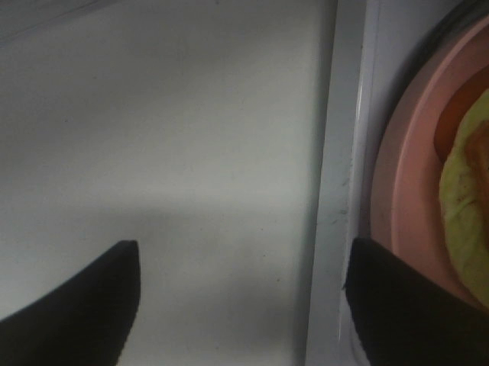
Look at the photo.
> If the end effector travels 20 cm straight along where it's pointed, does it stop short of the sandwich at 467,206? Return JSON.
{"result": false}
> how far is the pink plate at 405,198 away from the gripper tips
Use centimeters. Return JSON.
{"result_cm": 11.7}
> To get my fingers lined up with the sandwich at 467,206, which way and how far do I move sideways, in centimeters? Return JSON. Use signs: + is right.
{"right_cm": 11.6}
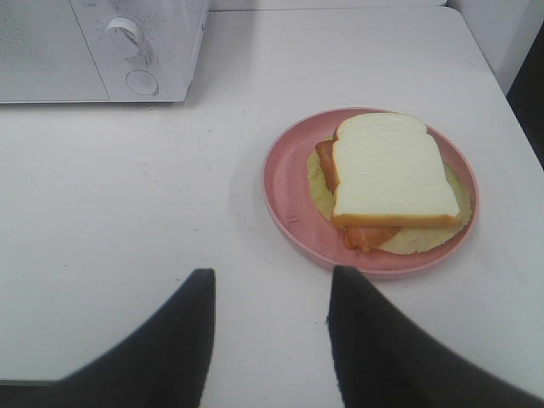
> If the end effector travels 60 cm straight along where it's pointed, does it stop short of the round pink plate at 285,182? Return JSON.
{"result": false}
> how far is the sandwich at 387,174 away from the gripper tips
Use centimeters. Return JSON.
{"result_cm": 29.8}
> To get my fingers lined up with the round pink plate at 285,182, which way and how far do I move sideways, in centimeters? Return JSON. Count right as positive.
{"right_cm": 2.0}
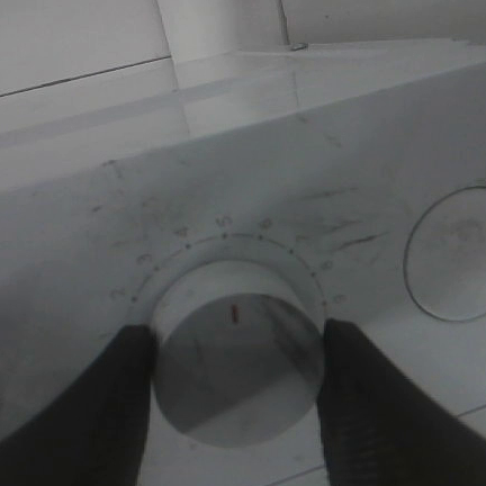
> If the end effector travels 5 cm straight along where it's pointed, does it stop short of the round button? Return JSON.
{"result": false}
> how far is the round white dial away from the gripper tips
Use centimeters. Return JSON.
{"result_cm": 1.0}
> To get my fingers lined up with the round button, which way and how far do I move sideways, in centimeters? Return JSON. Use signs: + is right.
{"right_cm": 6.0}
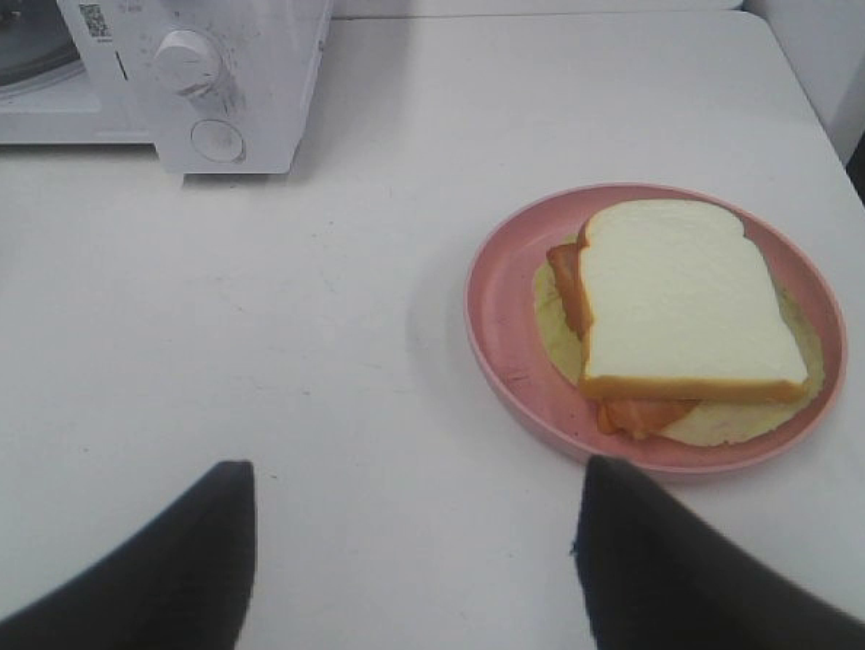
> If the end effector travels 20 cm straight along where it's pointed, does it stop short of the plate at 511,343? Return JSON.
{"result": true}
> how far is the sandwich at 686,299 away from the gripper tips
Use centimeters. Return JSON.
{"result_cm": 30.5}
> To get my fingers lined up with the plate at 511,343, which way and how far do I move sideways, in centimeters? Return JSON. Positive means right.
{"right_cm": 6.2}
